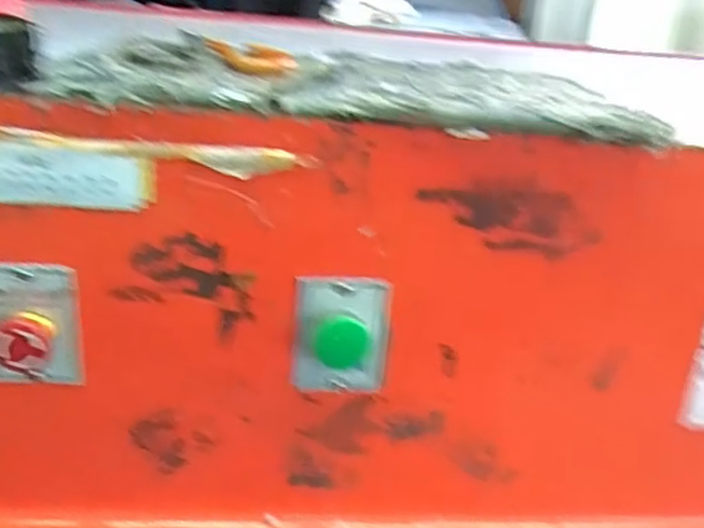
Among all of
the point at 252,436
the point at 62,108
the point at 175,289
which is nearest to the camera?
the point at 62,108

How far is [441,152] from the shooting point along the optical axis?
0.473 metres

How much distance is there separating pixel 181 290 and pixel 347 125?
16.0 centimetres

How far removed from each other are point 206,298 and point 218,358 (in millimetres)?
49

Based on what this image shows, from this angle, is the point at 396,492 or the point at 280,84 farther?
the point at 396,492

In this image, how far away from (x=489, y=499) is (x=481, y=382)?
0.117 m

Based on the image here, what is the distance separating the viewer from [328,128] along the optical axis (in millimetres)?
465

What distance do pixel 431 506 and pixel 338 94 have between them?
33.9 cm

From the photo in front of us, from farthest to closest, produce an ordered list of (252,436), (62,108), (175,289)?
1. (252,436)
2. (175,289)
3. (62,108)

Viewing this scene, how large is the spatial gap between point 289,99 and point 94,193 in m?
0.139

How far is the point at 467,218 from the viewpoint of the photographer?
498 millimetres

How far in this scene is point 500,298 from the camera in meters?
0.530

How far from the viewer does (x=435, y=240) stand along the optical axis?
503mm

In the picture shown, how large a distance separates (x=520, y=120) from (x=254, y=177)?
0.561 feet

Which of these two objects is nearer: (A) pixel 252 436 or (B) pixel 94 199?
(B) pixel 94 199

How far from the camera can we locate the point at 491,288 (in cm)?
52.5

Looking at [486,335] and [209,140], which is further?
[486,335]

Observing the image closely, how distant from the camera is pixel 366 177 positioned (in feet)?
1.565

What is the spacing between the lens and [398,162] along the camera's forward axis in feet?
1.551

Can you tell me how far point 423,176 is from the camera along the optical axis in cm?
48.0

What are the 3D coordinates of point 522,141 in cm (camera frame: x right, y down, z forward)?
(11.2, -8.1, 48.5)

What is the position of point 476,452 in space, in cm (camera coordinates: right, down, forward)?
(9.5, 14.5, 56.6)

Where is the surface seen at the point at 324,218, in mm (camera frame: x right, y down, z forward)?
(-18, -30, 489)
